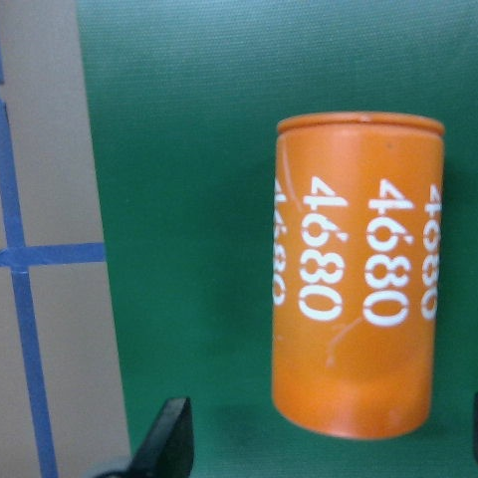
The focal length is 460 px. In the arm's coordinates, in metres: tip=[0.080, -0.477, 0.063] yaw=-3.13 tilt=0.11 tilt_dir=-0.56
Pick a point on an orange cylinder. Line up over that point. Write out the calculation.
Orange cylinder: at (358, 188)
Going straight down, the gripper lands at: (329, 405)
Gap right in the image ≈ 0.009 m
Gap up in the image ≈ 0.072 m
Image right, in the arm's axes = (cos(yaw), sin(yaw)) = (cos(-3.13), sin(-3.13)) = (-1.000, -0.012)
Image up, in the arm's axes = (-sin(yaw), cos(yaw)) = (0.012, -1.000)
Move = gap right × image right + gap up × image up = 0.009 × (-1.000, -0.012) + 0.072 × (0.012, -1.000) = (-0.008, -0.072) m
New position = tip + move = (0.080, -0.477) + (-0.008, -0.072) = (0.072, -0.549) m
Distance to move = √((-0.008)² + (-0.072)²) = 0.072 m
Lined up already (within 0.02 m)? 0.072 ≥ 0.02, so no
